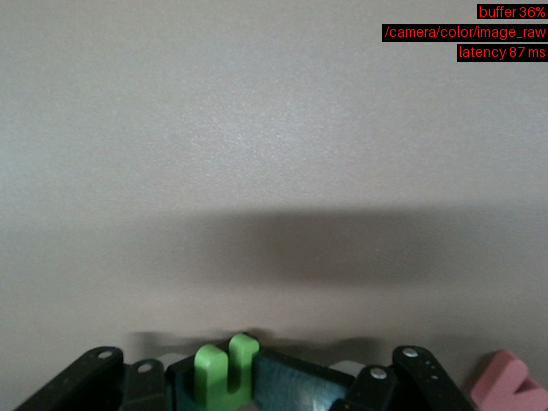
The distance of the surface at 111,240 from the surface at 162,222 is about 1 inch.
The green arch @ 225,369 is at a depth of 5 inches.
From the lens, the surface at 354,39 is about 5 inches away.
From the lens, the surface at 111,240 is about 6 inches away.
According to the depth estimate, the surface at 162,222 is 5 inches from the camera.
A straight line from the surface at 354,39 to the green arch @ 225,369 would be 5 inches long.
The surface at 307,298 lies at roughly 5 inches from the camera.
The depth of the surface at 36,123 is 6 inches.
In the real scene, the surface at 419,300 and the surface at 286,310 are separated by 2 inches, point to point.
